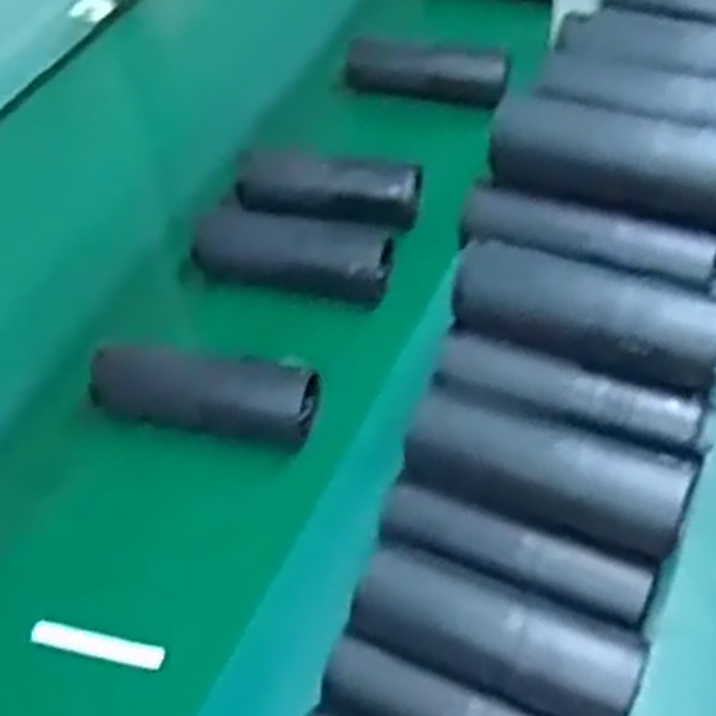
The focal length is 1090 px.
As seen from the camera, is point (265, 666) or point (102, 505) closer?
point (265, 666)

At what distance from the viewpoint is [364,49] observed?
1.107 metres

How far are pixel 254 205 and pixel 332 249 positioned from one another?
0.091m

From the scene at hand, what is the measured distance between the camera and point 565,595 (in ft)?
2.003

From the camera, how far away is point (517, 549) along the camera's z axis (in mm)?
619

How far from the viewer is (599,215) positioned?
0.661m

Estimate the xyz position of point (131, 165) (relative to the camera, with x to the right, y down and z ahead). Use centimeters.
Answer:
(-25.3, -21.6, 123.9)

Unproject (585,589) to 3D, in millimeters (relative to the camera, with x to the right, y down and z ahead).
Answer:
(128, 130, 608)

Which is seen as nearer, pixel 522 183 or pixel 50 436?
pixel 522 183

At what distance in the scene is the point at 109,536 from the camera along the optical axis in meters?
0.809

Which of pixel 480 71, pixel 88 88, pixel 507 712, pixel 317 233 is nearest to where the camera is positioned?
pixel 507 712

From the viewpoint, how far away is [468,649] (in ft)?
1.974

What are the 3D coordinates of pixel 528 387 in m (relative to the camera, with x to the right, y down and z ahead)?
(0.102, 0.018, 0.649)

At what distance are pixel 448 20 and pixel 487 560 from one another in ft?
2.684

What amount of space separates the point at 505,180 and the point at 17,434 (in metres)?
0.445

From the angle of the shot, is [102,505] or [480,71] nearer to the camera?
[102,505]

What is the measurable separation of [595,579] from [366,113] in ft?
2.145

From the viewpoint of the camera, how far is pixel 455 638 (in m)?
0.603

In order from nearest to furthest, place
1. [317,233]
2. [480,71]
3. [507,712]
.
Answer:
1. [507,712]
2. [317,233]
3. [480,71]

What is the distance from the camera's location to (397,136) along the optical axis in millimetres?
1120

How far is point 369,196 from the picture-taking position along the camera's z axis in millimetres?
935

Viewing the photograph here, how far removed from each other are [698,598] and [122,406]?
42.0 cm

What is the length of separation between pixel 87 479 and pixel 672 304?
1.550 ft
